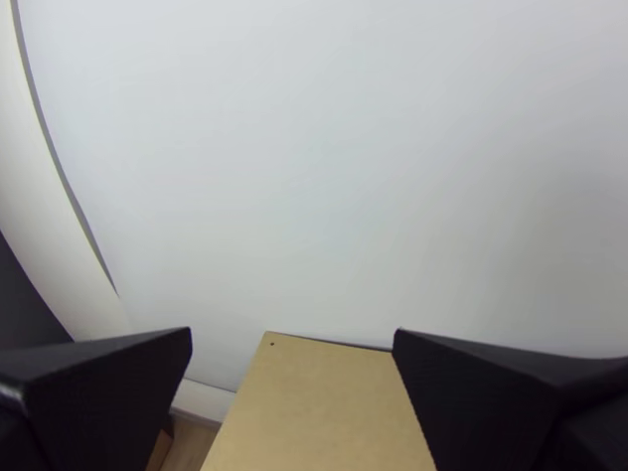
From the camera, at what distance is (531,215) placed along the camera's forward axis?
1.257ft

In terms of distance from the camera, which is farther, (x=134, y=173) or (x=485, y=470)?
(x=134, y=173)

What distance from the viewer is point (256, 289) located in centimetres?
59.1

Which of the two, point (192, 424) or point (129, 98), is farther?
point (192, 424)

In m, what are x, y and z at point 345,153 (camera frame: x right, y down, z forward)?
(0.038, -0.099, 0.405)

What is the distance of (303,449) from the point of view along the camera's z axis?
1.476 feet

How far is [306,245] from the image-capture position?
1.656 ft

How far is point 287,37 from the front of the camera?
332 millimetres

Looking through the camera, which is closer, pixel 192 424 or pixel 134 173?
pixel 134 173

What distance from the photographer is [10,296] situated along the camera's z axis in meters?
0.843

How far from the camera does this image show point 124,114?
1.432ft

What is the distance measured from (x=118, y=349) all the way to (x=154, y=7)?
0.443 m

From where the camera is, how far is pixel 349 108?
1.212 ft

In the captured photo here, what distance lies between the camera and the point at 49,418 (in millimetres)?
37

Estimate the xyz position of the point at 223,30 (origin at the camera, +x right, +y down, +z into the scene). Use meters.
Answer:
(-0.102, -0.242, 0.339)

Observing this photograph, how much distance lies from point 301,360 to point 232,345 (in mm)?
214

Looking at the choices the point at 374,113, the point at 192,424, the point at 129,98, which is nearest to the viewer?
the point at 374,113

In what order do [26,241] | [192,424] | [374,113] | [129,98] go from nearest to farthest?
[374,113] → [129,98] → [26,241] → [192,424]

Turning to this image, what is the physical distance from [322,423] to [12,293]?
1.147 meters

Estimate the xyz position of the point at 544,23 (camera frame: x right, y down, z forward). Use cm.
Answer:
(24.6, -22.4, 24.7)

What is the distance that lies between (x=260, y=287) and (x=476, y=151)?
1.336ft

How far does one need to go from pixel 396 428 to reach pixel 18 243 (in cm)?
116.4

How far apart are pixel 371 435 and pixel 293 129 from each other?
45.6cm
